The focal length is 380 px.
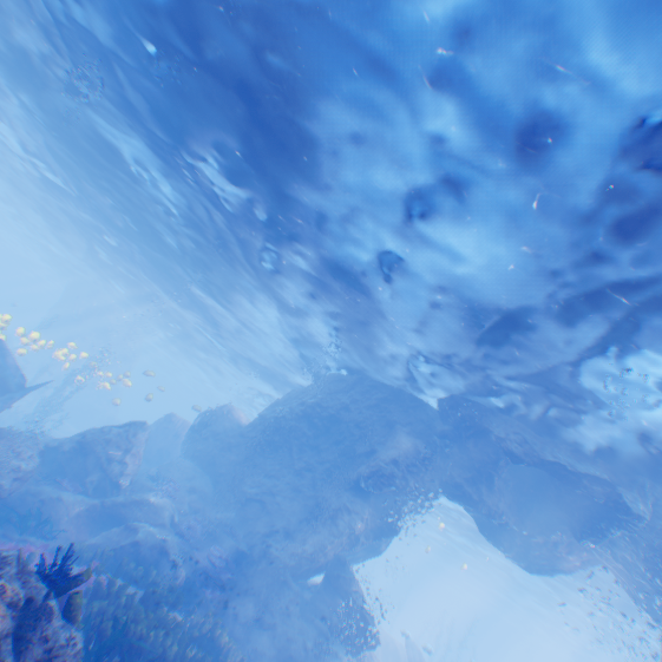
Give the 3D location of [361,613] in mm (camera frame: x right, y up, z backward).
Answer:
(1188, -10650, -14479)

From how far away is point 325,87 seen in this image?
318 inches

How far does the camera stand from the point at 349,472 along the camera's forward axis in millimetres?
17277

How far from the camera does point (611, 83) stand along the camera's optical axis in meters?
5.32

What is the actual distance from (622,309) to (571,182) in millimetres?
3283

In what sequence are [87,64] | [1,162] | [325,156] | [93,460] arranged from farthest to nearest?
1. [1,162]
2. [93,460]
3. [87,64]
4. [325,156]

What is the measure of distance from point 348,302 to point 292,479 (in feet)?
30.2

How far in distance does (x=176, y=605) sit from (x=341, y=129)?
548 inches

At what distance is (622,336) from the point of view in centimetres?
854

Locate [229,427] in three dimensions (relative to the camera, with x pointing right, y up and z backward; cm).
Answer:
(-559, -535, -2129)

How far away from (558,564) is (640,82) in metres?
17.7

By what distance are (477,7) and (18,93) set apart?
2069 cm

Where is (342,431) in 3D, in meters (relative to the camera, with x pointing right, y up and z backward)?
(0.61, -4.88, -18.54)

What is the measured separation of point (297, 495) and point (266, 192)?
1315cm

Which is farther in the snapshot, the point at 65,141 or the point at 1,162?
the point at 1,162

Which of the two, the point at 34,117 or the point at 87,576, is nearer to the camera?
the point at 87,576

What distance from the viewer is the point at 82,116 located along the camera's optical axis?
604 inches

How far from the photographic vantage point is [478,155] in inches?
286

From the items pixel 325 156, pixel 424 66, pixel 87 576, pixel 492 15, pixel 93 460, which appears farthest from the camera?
pixel 93 460

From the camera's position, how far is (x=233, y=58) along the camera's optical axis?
8894 millimetres

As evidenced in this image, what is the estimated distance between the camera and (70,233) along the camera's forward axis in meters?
32.0

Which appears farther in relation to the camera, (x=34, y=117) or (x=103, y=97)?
(x=34, y=117)

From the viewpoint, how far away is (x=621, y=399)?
10.1 meters
